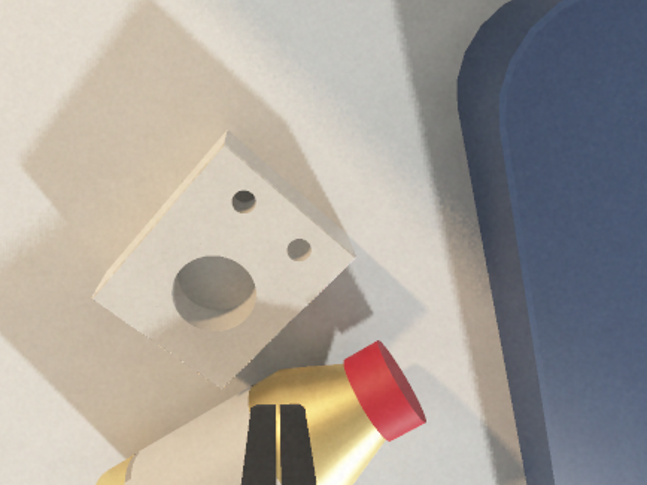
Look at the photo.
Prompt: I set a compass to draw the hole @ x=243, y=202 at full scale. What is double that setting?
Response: 0.7 cm

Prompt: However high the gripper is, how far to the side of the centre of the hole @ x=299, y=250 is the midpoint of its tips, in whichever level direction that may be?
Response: 1.1 cm

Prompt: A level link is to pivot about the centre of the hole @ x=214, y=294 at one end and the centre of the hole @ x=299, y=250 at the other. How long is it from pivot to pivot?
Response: 3.0 cm

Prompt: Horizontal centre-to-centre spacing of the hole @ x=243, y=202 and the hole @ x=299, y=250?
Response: 2.2 cm

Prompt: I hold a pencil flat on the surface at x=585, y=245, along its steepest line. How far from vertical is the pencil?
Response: 90°

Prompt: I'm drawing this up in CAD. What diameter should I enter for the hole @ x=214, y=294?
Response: 2.6 cm

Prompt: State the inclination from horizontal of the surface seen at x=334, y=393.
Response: 64°

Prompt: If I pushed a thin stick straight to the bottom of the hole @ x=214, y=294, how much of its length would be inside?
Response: 1.4 cm

